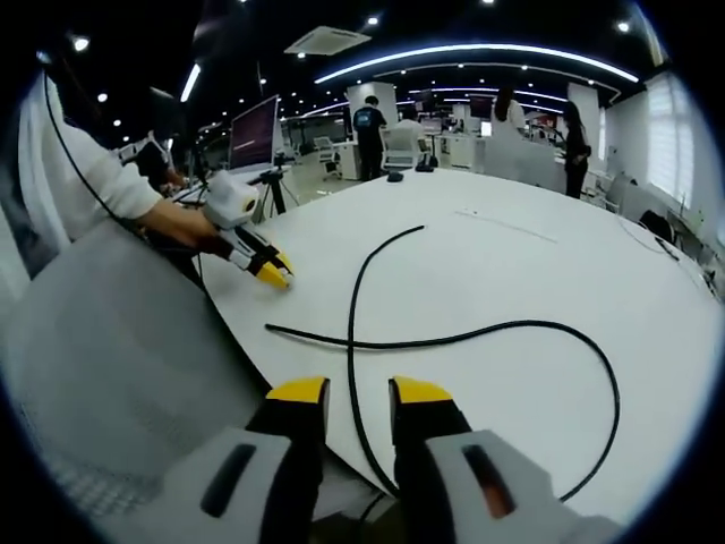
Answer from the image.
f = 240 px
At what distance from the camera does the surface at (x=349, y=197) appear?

77.9 cm

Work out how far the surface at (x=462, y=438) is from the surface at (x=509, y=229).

55.5 cm

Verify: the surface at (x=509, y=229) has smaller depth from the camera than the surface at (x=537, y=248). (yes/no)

no

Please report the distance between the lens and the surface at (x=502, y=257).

39.0 cm

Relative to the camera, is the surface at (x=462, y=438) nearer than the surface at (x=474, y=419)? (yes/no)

yes

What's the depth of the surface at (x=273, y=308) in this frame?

34.4 cm

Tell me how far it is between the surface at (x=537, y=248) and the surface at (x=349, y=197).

59.3 cm

